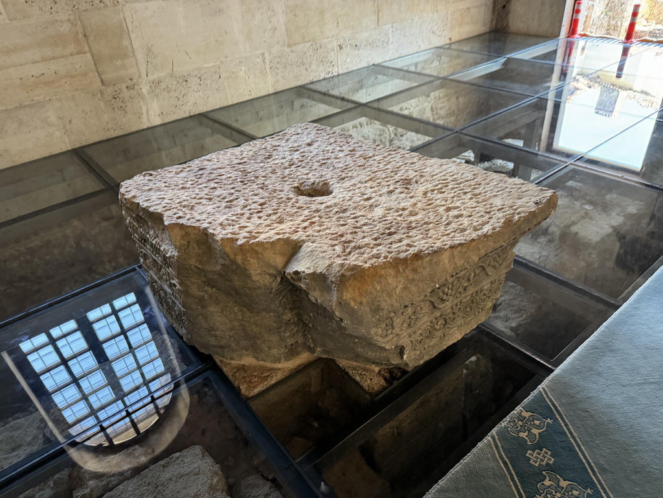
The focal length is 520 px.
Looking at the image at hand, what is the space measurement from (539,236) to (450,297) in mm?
1209

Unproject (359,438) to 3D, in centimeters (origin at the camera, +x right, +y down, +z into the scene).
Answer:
(9, 63, 172)

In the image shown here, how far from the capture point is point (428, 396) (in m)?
1.84

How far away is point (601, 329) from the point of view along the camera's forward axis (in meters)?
1.98

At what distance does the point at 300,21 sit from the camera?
471 centimetres

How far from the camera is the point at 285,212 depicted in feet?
5.57

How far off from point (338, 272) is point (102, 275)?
1.65 meters

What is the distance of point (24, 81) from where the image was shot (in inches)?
141

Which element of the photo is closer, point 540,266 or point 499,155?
point 540,266

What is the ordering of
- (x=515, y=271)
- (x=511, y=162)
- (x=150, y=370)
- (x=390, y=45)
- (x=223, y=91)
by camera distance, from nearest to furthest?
(x=150, y=370) → (x=515, y=271) → (x=511, y=162) → (x=223, y=91) → (x=390, y=45)

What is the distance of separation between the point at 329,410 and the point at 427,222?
2.65 feet

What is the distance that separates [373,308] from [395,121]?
2.83m

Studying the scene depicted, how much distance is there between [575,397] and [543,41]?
18.3 ft

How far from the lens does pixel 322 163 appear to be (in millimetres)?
2018

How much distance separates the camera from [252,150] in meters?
2.16

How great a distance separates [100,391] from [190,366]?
33 cm

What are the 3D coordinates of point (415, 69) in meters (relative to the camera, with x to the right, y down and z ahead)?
(0.86, -1.82, 5.23)

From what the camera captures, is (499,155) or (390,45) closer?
(499,155)

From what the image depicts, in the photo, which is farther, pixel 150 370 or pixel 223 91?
pixel 223 91

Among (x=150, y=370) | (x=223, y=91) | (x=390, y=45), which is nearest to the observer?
(x=150, y=370)

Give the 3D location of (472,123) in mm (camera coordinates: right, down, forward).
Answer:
(1061, -944, 3883)

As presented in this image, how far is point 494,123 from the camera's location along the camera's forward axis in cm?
386

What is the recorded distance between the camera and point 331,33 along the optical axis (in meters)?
4.97
